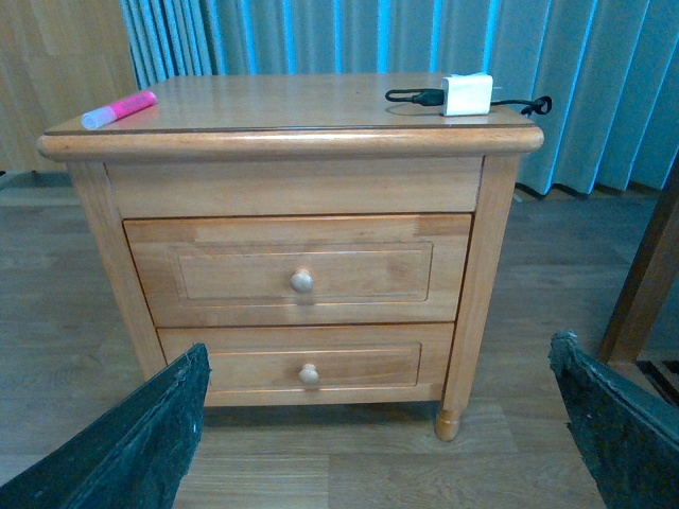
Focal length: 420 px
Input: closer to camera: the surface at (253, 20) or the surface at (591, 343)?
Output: The surface at (591, 343)
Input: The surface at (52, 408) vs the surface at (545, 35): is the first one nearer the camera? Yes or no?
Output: Yes
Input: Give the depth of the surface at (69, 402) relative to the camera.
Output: 0.739 m
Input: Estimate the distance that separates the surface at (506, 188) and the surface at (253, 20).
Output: 1.138 m
